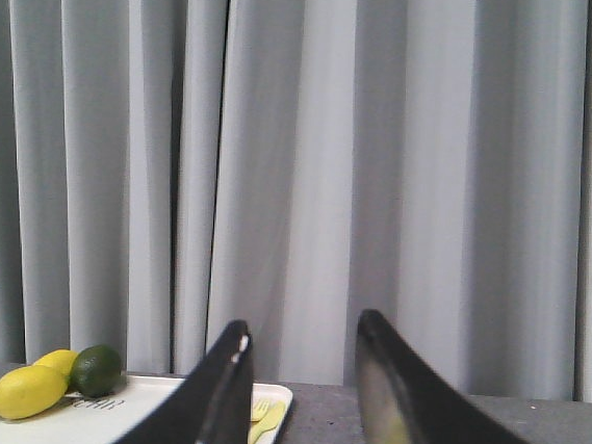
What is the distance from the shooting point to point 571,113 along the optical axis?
699 mm

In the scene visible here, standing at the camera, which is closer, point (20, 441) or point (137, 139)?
point (20, 441)

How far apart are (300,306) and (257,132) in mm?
282

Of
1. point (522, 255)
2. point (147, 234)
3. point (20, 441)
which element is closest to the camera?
point (20, 441)

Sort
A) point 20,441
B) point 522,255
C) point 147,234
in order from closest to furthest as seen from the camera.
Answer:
point 20,441 < point 522,255 < point 147,234

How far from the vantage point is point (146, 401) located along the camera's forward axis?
2.336 ft

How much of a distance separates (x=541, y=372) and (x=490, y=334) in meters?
0.08

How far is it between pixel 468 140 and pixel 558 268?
0.711 ft

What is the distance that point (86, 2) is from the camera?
79.0 cm

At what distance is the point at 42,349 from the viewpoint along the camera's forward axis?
0.90 meters

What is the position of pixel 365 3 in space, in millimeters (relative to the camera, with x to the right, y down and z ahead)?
(99, -311, 728)

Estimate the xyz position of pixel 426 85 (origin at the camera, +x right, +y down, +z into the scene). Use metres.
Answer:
(0.190, -0.199, 0.748)

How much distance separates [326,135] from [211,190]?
196 millimetres

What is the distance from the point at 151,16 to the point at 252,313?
1.582 feet

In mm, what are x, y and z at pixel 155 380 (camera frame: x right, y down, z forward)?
(-207, 233, 766)

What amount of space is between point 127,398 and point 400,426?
72.9 cm

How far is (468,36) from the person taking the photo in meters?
0.71

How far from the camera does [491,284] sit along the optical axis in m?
0.76

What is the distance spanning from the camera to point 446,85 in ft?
2.42

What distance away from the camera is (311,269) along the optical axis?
0.80 metres

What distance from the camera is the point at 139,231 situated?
0.81 metres

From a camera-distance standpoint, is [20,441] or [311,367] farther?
[311,367]

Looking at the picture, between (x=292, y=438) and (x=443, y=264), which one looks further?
(x=443, y=264)
